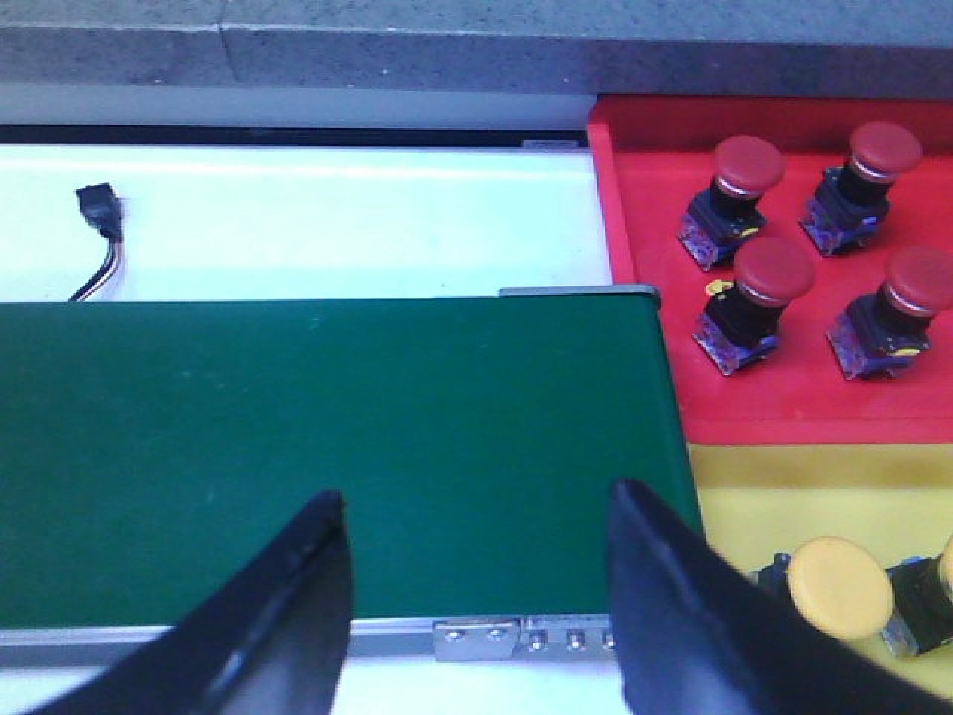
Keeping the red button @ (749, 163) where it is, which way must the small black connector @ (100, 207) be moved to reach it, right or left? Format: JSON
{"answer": "right"}
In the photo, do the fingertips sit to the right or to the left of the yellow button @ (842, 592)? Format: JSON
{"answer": "left"}
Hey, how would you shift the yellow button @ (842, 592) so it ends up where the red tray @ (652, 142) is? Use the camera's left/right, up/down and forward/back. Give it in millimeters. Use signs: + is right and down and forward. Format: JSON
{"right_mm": -15, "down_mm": -225, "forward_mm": 220}
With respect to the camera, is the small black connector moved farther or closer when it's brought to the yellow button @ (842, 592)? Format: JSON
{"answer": "closer"}
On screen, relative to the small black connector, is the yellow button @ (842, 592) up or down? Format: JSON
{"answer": "down"}
